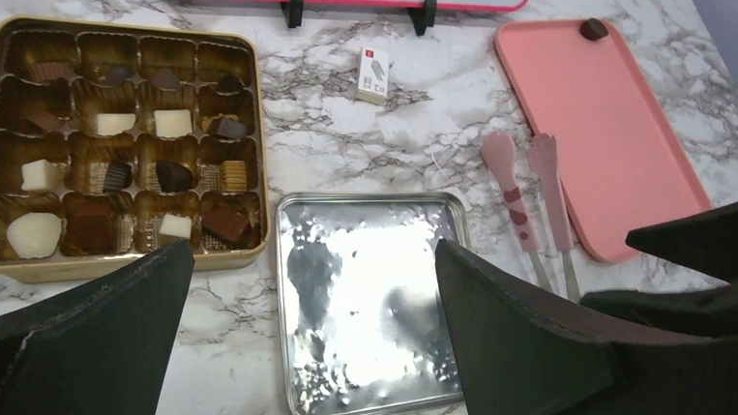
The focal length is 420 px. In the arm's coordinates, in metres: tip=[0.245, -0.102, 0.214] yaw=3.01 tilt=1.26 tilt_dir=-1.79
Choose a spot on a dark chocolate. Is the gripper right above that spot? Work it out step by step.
Dark chocolate: at (227, 128)
Spot straight below the gripper: (249, 310)
Gap right in the image ≈ -0.031 m
Gap up in the image ≈ 0.131 m
Image right, in the arm's axes = (cos(yaw), sin(yaw)) = (cos(3.01), sin(3.01)) = (-0.991, 0.131)
Image up, in the arm's axes = (-sin(yaw), cos(yaw)) = (-0.131, -0.991)
Move = gap right × image right + gap up × image up = -0.031 × (-0.991, 0.131) + 0.131 × (-0.131, -0.991) = (0.014, -0.134) m
New position = tip + move = (0.245, -0.102) + (0.014, -0.134) = (0.259, -0.236) m
Length of the move = √(0.014² + (-0.134)²) = 0.135 m
Lined up (within 0.02 m)? 0.135 ≥ 0.02, so no
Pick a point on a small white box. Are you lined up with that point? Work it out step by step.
Small white box: at (372, 69)
Spot straight below the gripper: (249, 310)
Gap right in the image ≈ 0.104 m
Gap up in the image ≈ 0.237 m
Image right, in the arm's axes = (cos(yaw), sin(yaw)) = (cos(3.01), sin(3.01)) = (-0.991, 0.131)
Image up, in the arm's axes = (-sin(yaw), cos(yaw)) = (-0.131, -0.991)
Move = gap right × image right + gap up × image up = 0.104 × (-0.991, 0.131) + 0.237 × (-0.131, -0.991) = (-0.134, -0.221) m
New position = tip + move = (0.245, -0.102) + (-0.134, -0.221) = (0.111, -0.323) m
Length of the move = √((-0.134)² + (-0.221)²) = 0.258 m
Lined up (within 0.02 m)? 0.258 ≥ 0.02, so no
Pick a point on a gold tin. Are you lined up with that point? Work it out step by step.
Gold tin: at (53, 57)
Spot straight below the gripper: (249, 310)
Gap right in the image ≈ -0.166 m
Gap up in the image ≈ 0.179 m
Image right, in the arm's axes = (cos(yaw), sin(yaw)) = (cos(3.01), sin(3.01)) = (-0.991, 0.131)
Image up, in the arm's axes = (-sin(yaw), cos(yaw)) = (-0.131, -0.991)
Move = gap right × image right + gap up × image up = -0.166 × (-0.991, 0.131) + 0.179 × (-0.131, -0.991) = (0.141, -0.199) m
New position = tip + move = (0.245, -0.102) + (0.141, -0.199) = (0.386, -0.301) m
Length of the move = √(0.141² + (-0.199)²) = 0.244 m
Lined up (within 0.02 m)? 0.244 ≥ 0.02, so no
